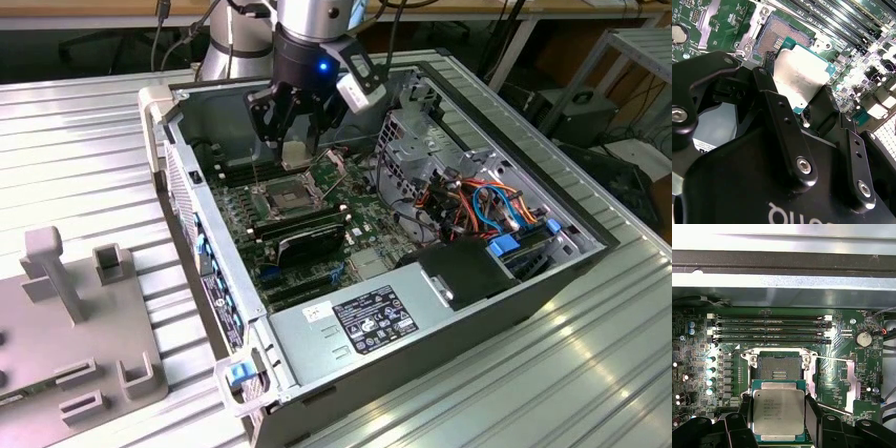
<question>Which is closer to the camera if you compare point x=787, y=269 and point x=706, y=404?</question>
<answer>Point x=787, y=269</answer>
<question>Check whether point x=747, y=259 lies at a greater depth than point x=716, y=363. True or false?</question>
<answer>False</answer>
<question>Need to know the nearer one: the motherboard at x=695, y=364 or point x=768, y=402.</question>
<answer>Point x=768, y=402</answer>
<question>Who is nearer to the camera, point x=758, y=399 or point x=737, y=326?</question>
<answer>Point x=758, y=399</answer>
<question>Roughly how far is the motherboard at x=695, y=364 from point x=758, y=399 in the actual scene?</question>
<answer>5.3 inches</answer>
